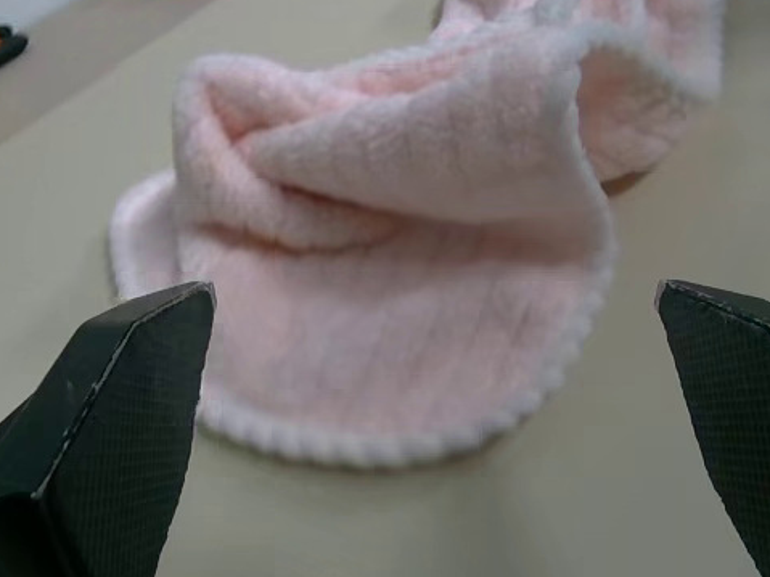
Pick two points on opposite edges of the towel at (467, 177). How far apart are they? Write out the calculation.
True span ≈ 13.2 cm
Opposite edges: (236, 55), (613, 255)
Apparent span = sqrt((613 - 236)^2 + (255 - 55)^2) = 427 px
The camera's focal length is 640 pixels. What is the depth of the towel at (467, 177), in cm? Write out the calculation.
Distance = focal length * true span / apparent span = 640 * 13.2 / 427 = 19.8 cm
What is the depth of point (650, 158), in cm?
20.1
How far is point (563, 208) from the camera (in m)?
0.17
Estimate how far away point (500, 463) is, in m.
0.15
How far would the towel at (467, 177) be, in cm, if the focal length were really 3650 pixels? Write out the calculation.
Distance = focal length * true span / apparent span = 3650 * 13.2 / 427 = 112.8 cm
